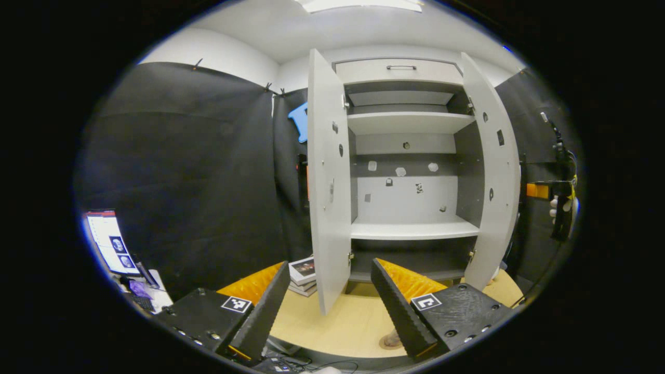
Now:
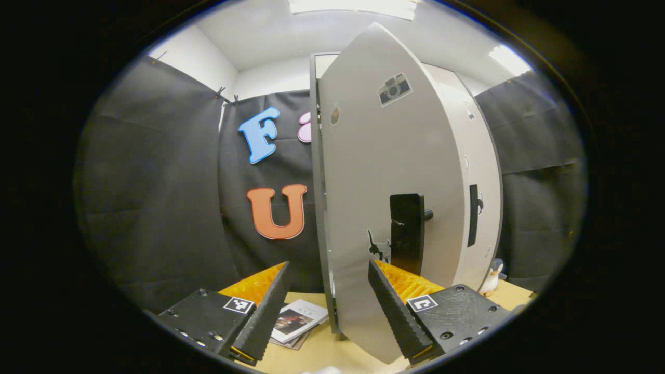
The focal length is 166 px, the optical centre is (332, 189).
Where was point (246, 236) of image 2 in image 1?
[293, 200]
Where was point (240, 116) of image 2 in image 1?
[288, 105]
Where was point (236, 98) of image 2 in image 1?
[282, 91]
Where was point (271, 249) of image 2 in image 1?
hidden
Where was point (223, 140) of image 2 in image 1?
[276, 125]
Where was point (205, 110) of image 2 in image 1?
[258, 102]
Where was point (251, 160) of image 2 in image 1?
[300, 140]
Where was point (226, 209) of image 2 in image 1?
[279, 178]
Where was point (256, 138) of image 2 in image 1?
[303, 123]
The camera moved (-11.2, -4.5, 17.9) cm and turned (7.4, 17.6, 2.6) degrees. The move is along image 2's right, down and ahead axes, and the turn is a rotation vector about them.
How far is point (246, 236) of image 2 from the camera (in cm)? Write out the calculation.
Same point in image 1: (293, 200)
Lens distortion: too large to triangulate
Estimated depth ≈ 77.9 cm
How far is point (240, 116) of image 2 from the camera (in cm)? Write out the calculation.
Same point in image 1: (288, 105)
Lens distortion: too large to triangulate
Estimated depth ≈ 79.6 cm
